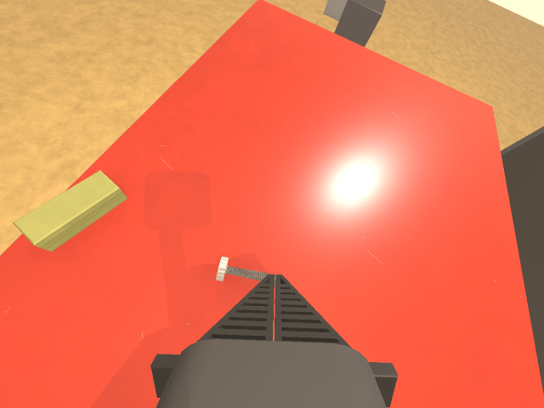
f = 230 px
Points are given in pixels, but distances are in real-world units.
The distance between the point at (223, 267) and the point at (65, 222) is 14.9 centimeters.
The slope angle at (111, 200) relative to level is 90°.
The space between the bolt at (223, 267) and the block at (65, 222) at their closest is 12.6 centimeters.
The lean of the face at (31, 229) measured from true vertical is 90°.
